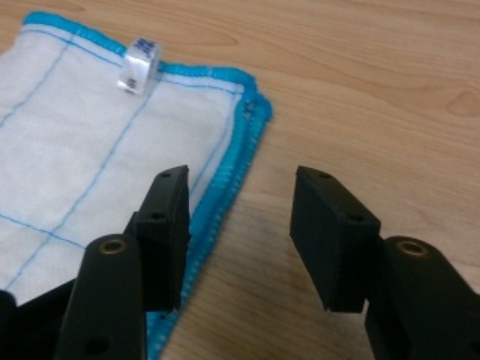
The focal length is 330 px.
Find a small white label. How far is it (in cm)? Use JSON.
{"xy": [140, 63], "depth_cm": 14.2}
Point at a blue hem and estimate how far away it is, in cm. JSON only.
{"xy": [230, 173], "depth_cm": 12.9}
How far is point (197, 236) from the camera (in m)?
0.119
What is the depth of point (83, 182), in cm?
13.7
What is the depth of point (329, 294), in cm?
7.4
